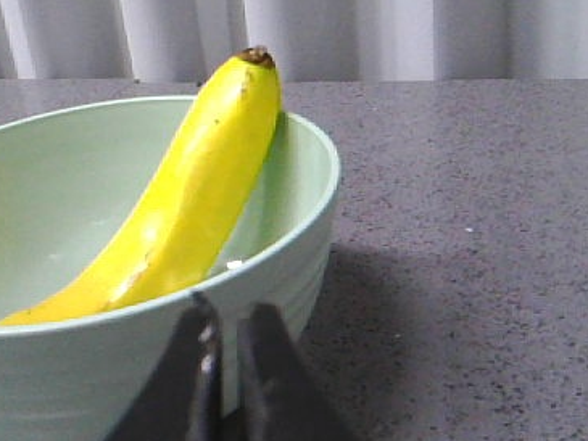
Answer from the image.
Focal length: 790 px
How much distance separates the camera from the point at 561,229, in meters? 0.431m
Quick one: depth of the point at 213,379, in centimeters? 9.2cm
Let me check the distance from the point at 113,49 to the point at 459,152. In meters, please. 0.386m
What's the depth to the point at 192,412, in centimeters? 8.5cm
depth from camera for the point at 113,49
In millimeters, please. 756mm
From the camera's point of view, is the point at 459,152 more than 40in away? no
